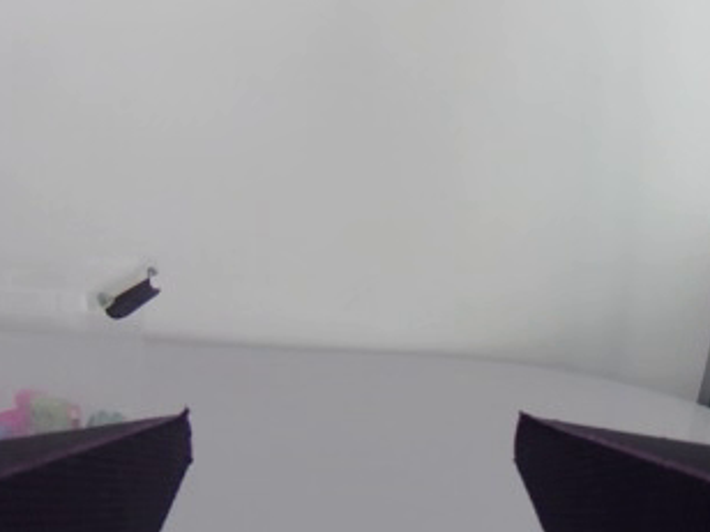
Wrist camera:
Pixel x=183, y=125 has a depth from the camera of 750 millimeters.
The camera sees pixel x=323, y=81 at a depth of 746 millimeters.
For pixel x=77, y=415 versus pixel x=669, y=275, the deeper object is pixel x=669, y=275.
